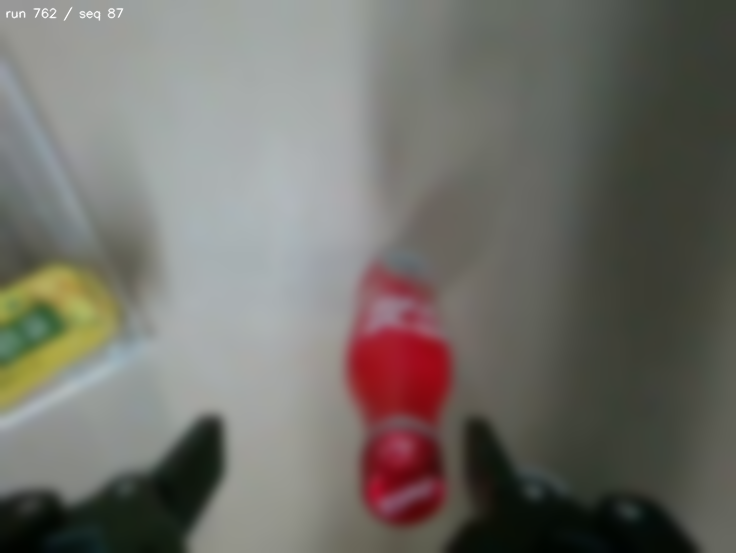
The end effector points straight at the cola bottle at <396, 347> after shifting 2 cm to the right and 2 cm up.
